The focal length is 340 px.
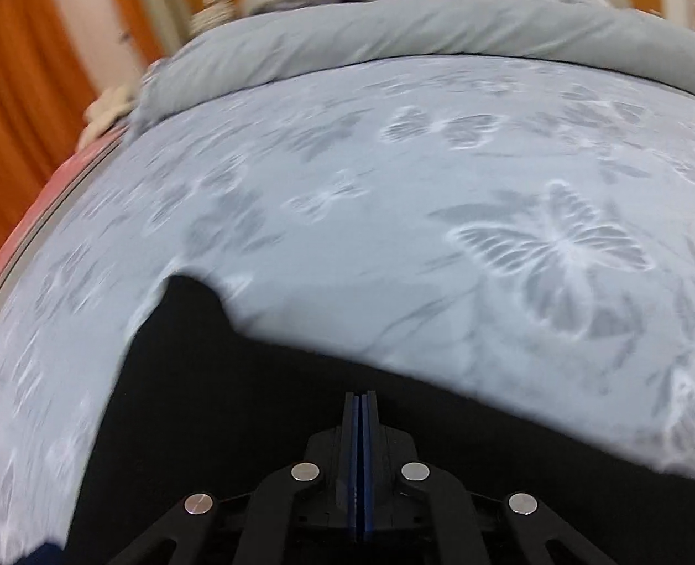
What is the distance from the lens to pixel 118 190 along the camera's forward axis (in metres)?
0.562

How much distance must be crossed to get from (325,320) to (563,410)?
0.469 ft

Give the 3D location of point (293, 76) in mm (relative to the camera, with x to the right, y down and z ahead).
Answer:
(-136, -512, 731)

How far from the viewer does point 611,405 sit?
12.4 cm

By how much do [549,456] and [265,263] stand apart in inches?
8.91

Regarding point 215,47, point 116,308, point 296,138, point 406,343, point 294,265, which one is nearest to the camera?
point 406,343

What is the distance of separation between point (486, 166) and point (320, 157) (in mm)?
173

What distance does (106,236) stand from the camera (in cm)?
42.1

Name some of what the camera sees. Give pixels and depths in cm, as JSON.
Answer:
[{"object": "pants", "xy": [230, 445], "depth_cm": 13.9}]

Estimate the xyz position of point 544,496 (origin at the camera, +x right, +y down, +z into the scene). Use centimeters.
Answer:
(7.7, 8.1, 9.8)

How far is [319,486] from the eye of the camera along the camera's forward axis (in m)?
0.072

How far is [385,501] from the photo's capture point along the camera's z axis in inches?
2.69

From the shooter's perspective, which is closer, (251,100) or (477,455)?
(477,455)

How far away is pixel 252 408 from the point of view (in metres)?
0.149

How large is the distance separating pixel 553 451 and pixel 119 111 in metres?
2.392

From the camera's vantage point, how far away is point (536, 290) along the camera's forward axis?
0.180 meters

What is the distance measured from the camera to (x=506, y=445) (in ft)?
0.390

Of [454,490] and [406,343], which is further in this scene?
[406,343]
